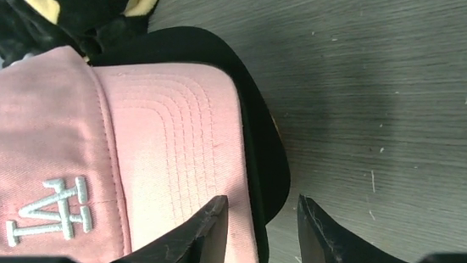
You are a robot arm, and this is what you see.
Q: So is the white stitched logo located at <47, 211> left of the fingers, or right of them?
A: Left for the white stitched logo located at <47, 211>.
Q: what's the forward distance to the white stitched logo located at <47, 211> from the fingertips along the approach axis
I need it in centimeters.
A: It's 0.6 centimetres.
